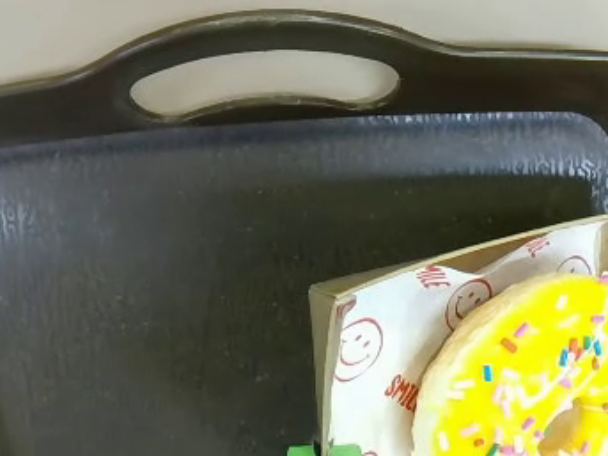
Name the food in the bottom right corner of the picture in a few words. A frosted donut with sprinkles
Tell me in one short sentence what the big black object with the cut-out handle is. It is a black serving tray.
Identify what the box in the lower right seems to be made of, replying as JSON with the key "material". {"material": "cardboard"}
For this image, determine the depth of the yellow donut @ (541, 410). Measure in cm. Digits only. 16.9
